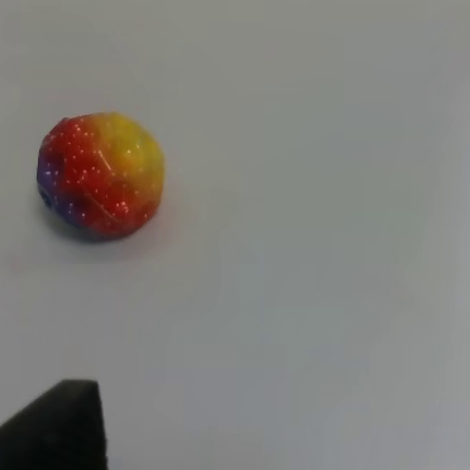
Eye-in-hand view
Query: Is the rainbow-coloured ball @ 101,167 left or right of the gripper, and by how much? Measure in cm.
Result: 12.0 cm to the left
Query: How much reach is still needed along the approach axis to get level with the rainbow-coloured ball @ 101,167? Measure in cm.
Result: 28.6 cm
